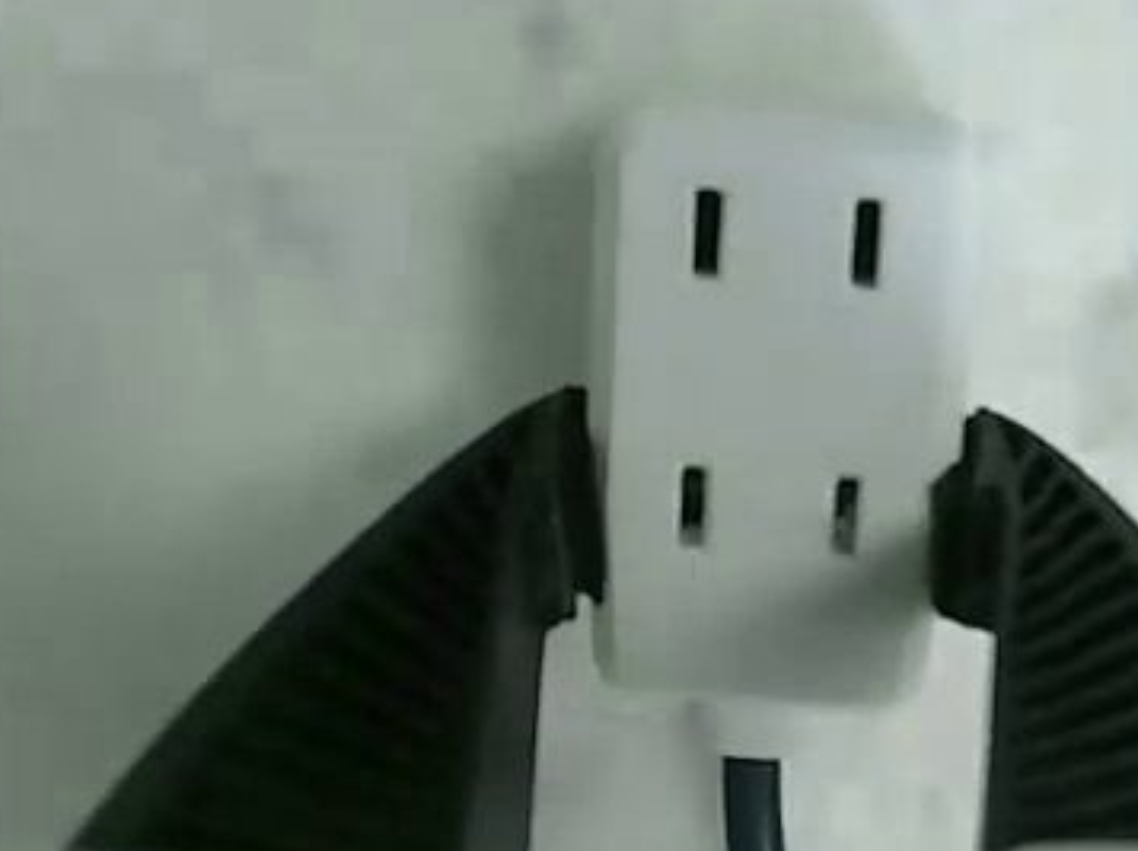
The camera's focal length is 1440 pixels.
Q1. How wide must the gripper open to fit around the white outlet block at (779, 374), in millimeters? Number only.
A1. 32

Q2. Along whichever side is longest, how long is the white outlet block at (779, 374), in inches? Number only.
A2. 2.1

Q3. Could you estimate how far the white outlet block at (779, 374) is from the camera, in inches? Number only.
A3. 4.8

